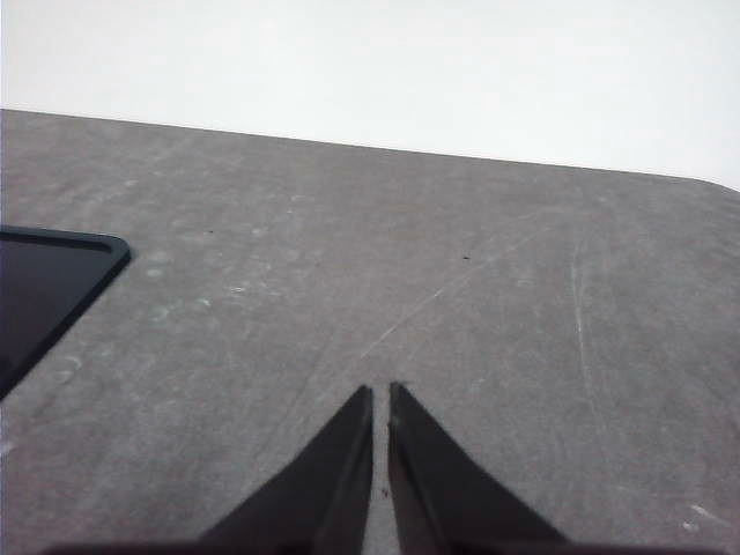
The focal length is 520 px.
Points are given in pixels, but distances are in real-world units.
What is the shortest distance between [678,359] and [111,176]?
0.540 meters

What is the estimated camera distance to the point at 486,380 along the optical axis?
1.070ft

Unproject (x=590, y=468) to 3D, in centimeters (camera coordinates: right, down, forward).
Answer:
(11.0, 10.1, 27.6)

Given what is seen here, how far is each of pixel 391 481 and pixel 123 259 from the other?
0.348m

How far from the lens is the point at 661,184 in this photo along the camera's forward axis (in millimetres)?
690

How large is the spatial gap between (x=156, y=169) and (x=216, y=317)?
29.0 centimetres

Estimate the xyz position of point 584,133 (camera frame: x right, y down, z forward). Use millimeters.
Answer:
(265, -185, 682)

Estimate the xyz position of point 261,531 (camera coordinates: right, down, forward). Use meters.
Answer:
(-0.015, 0.033, 0.069)

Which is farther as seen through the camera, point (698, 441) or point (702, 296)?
point (702, 296)

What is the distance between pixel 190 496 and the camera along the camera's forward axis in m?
0.240

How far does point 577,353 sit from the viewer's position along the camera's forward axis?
1.181 ft

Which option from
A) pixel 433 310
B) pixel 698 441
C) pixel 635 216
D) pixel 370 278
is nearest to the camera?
pixel 698 441

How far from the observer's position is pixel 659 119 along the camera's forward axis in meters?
0.667

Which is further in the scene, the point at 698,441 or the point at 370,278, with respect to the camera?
the point at 370,278

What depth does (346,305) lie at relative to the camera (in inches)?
15.00

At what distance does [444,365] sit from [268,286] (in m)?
0.148

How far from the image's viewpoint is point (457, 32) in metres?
0.621

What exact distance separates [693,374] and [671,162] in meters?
0.446

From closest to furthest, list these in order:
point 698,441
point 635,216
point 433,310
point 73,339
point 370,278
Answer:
point 698,441 → point 73,339 → point 433,310 → point 370,278 → point 635,216

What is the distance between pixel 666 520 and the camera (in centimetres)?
25.2

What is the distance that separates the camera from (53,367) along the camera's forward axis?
0.987ft

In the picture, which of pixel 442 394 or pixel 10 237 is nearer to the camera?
pixel 442 394

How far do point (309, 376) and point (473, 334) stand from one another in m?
0.121
